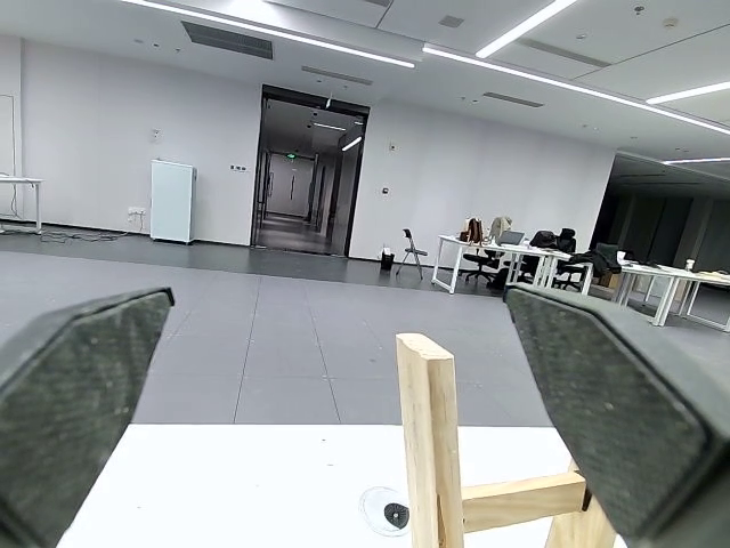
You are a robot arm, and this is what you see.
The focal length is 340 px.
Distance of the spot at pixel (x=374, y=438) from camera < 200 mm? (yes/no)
no

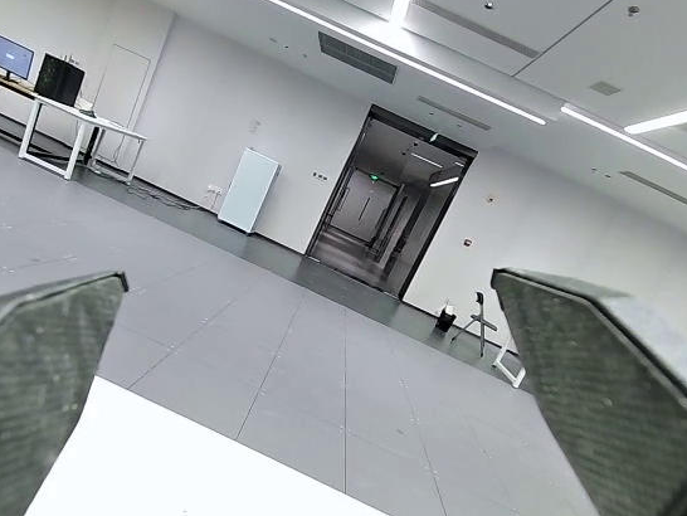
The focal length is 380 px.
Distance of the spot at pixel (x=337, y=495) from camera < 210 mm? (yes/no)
no

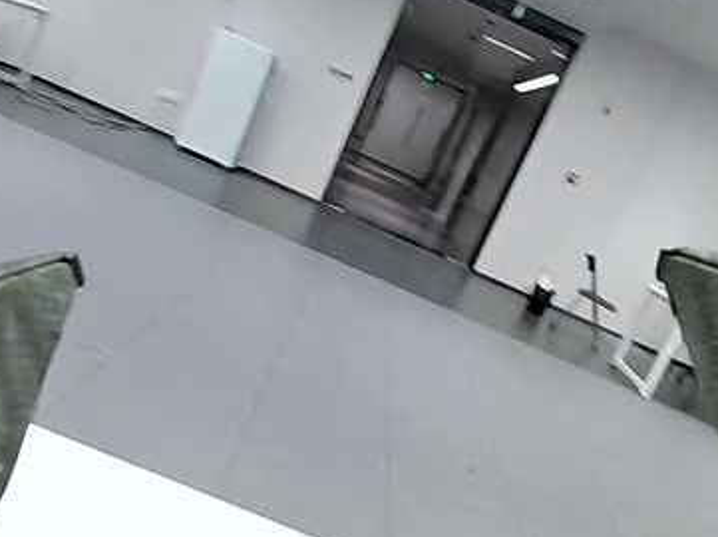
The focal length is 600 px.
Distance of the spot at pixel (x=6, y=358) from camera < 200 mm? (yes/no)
yes

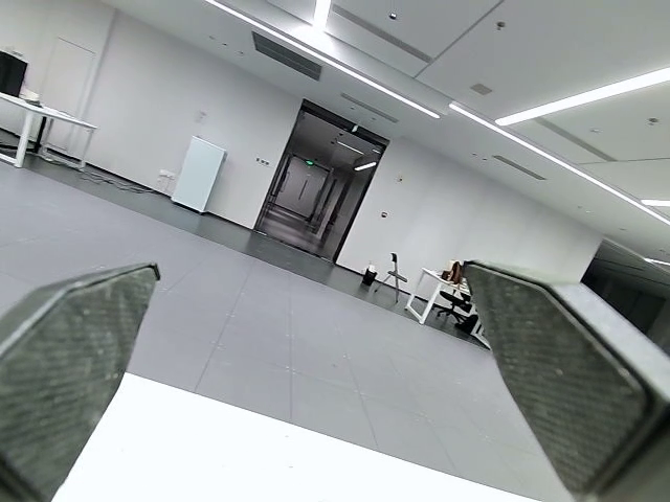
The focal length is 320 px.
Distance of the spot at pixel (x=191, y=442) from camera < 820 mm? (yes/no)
yes

